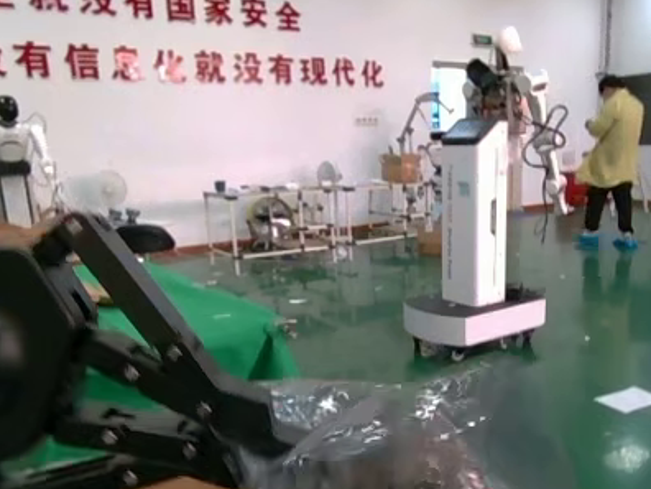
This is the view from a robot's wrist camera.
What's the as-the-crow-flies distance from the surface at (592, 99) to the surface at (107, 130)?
approximately 5192 millimetres
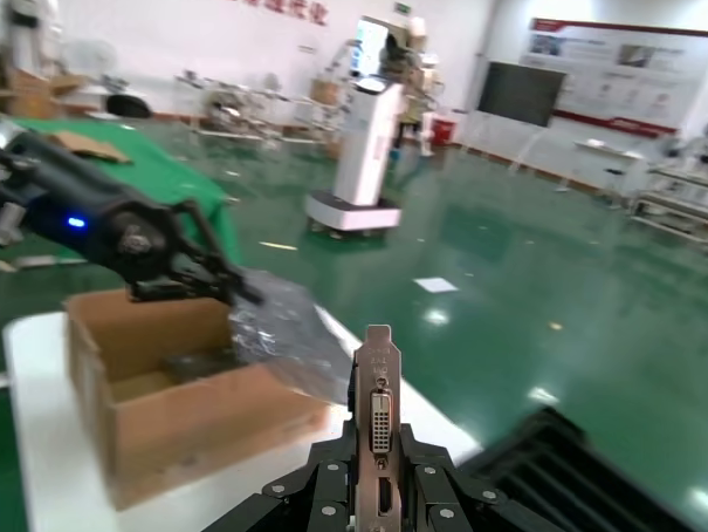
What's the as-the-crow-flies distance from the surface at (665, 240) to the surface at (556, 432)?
approximately 6004 millimetres
